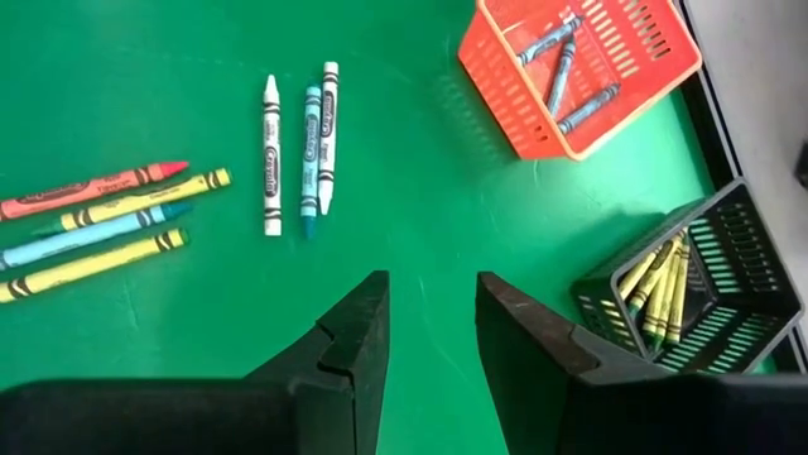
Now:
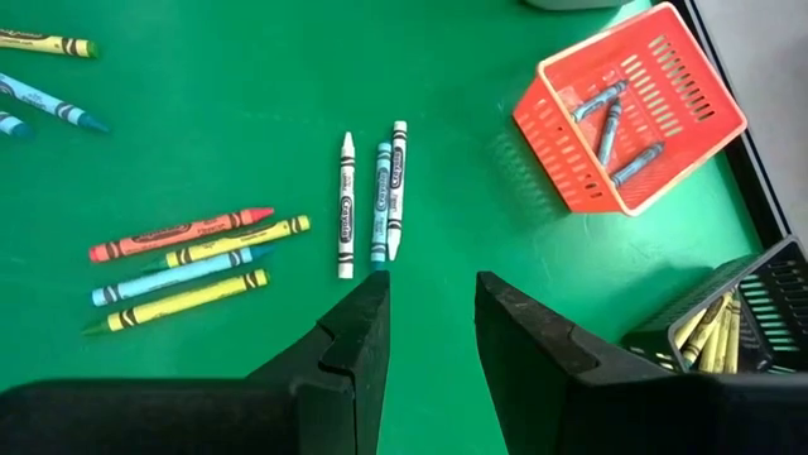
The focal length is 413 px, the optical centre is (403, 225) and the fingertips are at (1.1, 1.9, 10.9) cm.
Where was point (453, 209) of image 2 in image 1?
[392, 158]
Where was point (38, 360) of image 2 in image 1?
out of view
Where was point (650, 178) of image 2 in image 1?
[602, 121]
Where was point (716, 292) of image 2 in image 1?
[663, 237]
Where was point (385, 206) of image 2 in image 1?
[315, 156]
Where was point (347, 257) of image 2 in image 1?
[274, 212]
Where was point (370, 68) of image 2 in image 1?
[294, 2]
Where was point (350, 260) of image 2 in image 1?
[277, 216]
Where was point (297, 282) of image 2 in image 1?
[218, 241]
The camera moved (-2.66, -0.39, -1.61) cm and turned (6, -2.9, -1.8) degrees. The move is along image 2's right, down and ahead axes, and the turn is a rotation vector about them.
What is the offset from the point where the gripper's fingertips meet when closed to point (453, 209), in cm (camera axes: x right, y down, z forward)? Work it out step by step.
In image 1: (392, 158)
Lens distortion: small
With the camera's turn undone = (392, 158) rotated by (-6, 2.9, 1.8) degrees = (414, 202)
Disparity in x = 414 − 453 = -39 px
Pixels from centre = 414 − 403 = 11 px
Depth = (focal length × move right − pixels from centre × move ahead) ÷ disparity = (413 × (-2.66) − 11 × (-1.61)) ÷ (-39) = (-1098.58 − (-17.71)) ÷ (-39) = -1080.87 ÷ (-39) = 27.7 cm
Right of the camera = (x − centre x) × depth ÷ focal length = (453 − 403) × 27.7 ÷ 413 = 3.4 cm
Down from the camera = (y − centre y) × depth ÷ focal length = (209 − 225) × 27.7 ÷ 413 = -1.1 cm
Offset = (right, down, depth) − fingertips = (3.4, -1.1, 27.7) − (1.1, 1.9, 10.9) = (2.3, -3.0, 16.8) cm
Would the fingertips close on that exact spot? no
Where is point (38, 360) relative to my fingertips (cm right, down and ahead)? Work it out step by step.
In image 1: out of view, so can't triangulate
Depth ≈ 19.4 cm
Right of the camera ≈ -17.4 cm
Down from the camera ≈ 6.4 cm
Offset = (right, down, depth) − fingertips = (-17.4, 6.4, 19.4) − (1.1, 1.9, 10.9) = (-18.5, 4.5, 8.5) cm
Would the fingertips close on that exact spot? no
